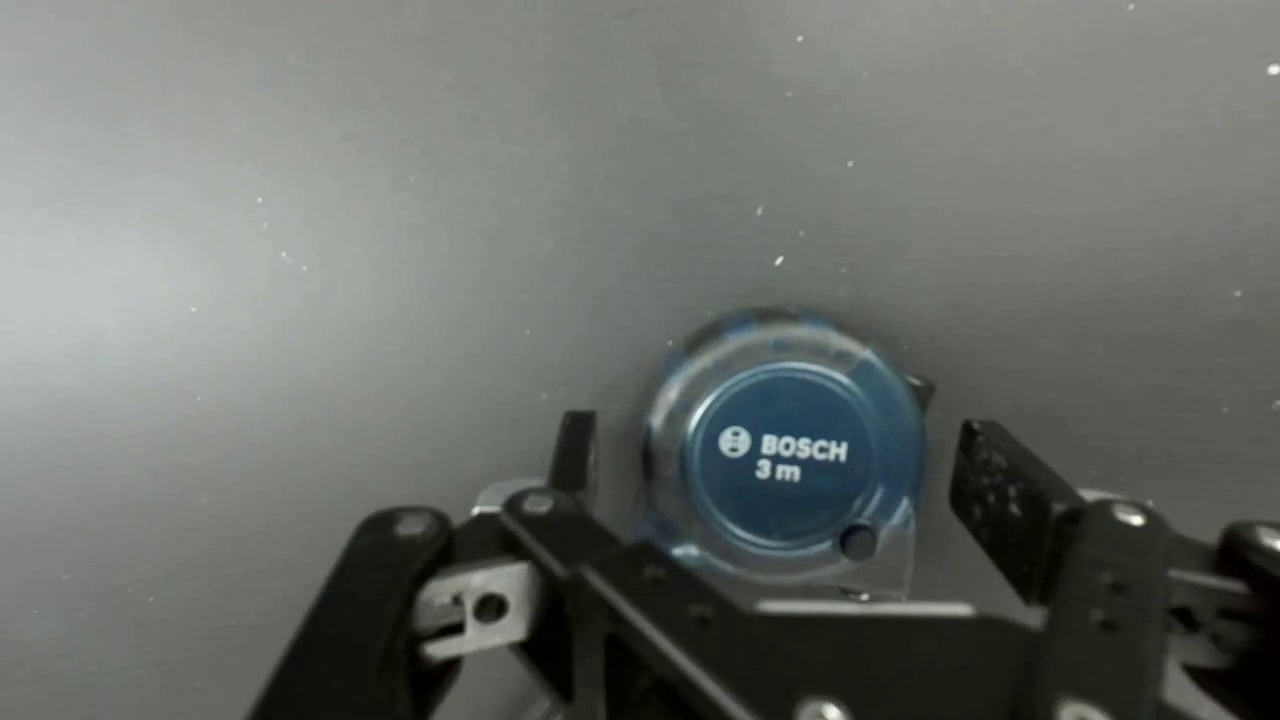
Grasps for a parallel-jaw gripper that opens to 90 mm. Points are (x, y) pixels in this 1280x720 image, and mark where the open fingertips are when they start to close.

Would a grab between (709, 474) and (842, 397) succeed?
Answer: No

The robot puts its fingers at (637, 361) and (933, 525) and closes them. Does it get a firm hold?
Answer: Yes

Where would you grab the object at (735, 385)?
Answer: [[620, 531], [938, 336]]

